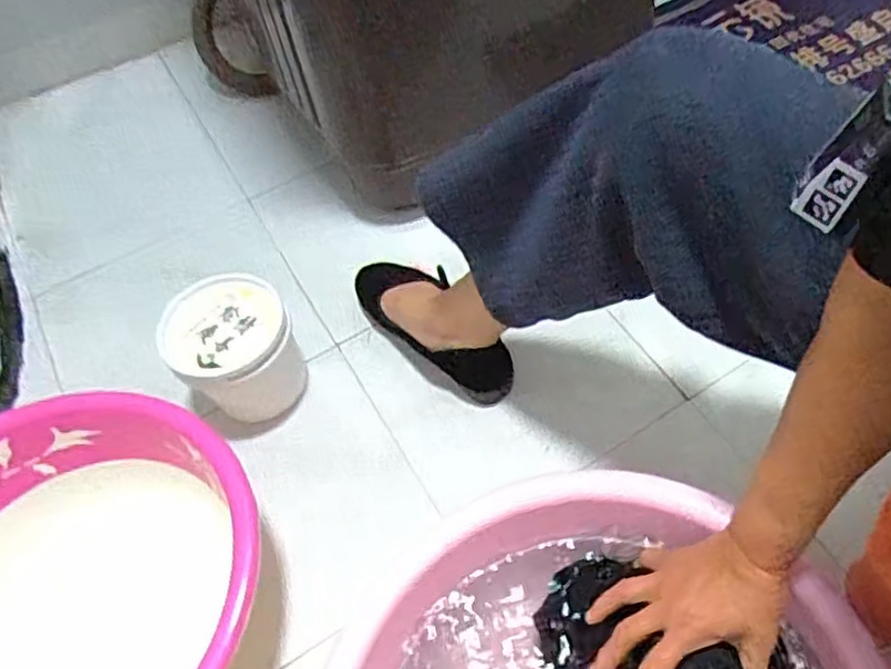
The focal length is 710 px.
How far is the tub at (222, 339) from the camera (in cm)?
77.0
